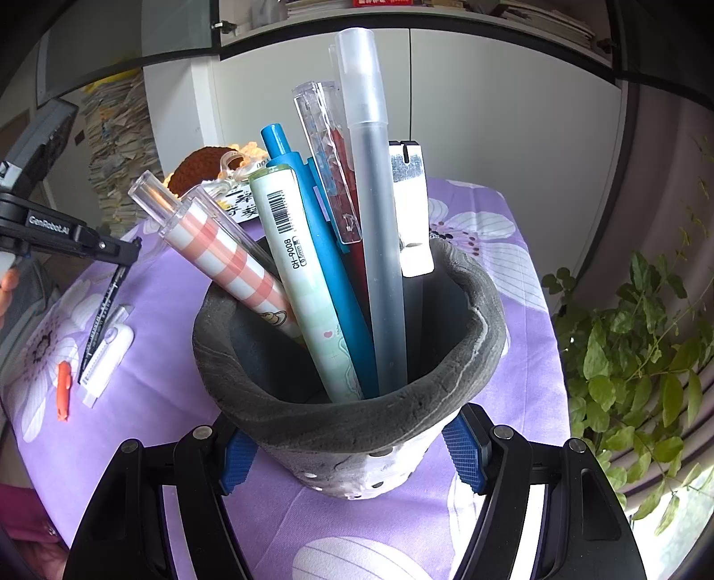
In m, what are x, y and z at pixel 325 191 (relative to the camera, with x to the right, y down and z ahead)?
(-0.007, -0.029, 0.065)

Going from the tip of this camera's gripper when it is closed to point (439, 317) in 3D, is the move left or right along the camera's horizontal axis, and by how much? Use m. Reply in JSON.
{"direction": "right", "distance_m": 0.024}

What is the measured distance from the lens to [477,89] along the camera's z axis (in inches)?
15.99

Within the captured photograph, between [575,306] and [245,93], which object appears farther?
[245,93]

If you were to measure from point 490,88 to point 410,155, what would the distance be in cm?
60.3

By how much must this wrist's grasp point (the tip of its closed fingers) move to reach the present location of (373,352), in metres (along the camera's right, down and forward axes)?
(0.004, -0.023, -0.049)

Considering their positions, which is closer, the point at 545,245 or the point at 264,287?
the point at 264,287

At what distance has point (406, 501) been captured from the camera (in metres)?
0.102

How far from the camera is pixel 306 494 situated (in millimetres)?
106

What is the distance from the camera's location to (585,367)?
246mm

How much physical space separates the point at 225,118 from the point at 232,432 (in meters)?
0.821

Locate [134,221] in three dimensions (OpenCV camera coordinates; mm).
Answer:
(-1118, -423, 1017)

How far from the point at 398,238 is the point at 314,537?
0.126m

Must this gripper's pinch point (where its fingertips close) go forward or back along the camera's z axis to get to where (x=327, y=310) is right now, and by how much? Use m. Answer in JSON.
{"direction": "back", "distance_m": 0.061}

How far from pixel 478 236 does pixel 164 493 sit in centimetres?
33.6

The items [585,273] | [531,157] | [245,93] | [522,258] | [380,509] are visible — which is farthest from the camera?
[585,273]

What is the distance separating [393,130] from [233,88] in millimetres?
447

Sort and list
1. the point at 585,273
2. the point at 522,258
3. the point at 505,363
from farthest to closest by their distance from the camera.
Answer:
the point at 585,273
the point at 522,258
the point at 505,363

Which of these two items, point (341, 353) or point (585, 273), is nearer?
point (341, 353)

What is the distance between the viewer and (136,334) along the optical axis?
0.181 m

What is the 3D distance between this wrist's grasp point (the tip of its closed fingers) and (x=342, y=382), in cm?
5.6

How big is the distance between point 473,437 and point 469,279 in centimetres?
4.8

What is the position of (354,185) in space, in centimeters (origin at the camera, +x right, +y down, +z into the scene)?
(0.0, -3.0, 6.4)

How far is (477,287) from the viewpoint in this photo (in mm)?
62

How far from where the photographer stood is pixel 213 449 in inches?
2.65

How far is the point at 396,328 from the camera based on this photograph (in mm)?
69

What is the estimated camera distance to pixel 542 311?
0.602ft
